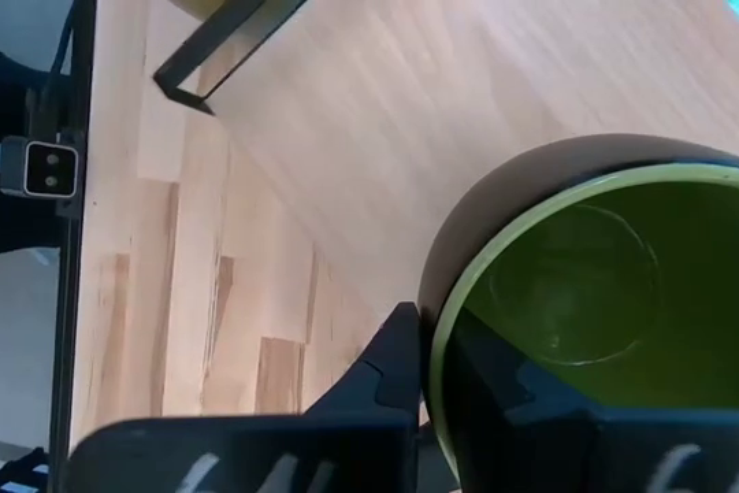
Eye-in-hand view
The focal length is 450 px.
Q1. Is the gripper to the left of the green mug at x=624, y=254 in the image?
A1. Yep.

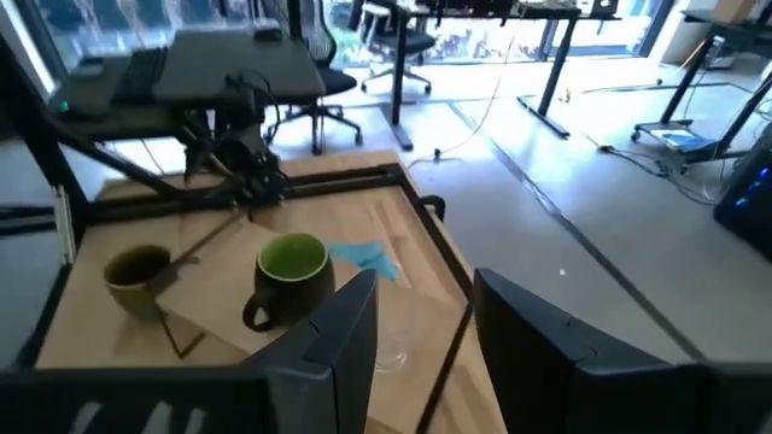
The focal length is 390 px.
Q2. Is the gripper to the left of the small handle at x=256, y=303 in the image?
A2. Nope.

